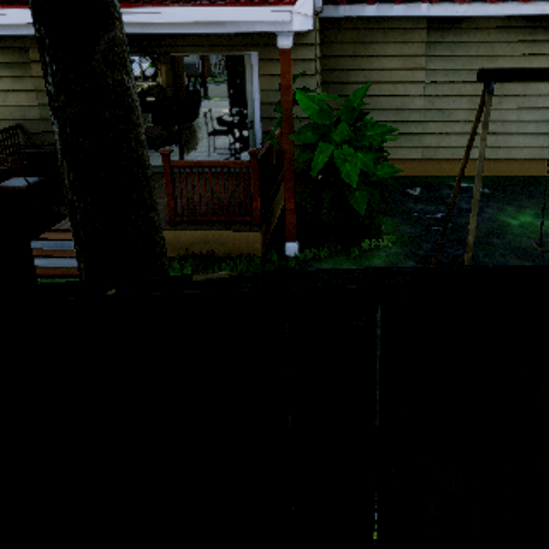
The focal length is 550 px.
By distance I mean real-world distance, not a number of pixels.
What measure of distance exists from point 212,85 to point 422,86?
22574 millimetres

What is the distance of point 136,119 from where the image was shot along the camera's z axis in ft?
8.90

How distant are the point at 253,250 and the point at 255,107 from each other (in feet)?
11.0

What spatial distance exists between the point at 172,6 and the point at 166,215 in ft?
9.63

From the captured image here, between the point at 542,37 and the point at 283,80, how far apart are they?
5.95 meters

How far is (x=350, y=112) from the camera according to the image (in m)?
6.03

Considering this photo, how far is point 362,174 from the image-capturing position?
21.8ft

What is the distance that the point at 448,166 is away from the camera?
10507 mm

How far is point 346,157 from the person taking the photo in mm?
6140

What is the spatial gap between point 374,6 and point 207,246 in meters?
5.28

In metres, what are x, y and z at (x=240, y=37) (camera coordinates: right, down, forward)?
(-0.59, -4.08, 8.98)

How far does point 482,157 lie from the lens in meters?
4.91

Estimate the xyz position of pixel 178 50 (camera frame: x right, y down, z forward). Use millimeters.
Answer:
(-1654, -3900, 9240)

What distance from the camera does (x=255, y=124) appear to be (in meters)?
9.60

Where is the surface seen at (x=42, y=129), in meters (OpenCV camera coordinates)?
(-4.18, -2.70, 10.21)

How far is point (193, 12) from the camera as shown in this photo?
5.98m

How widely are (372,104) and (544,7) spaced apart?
137 inches

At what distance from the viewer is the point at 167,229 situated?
7.43 m

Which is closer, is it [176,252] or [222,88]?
[176,252]
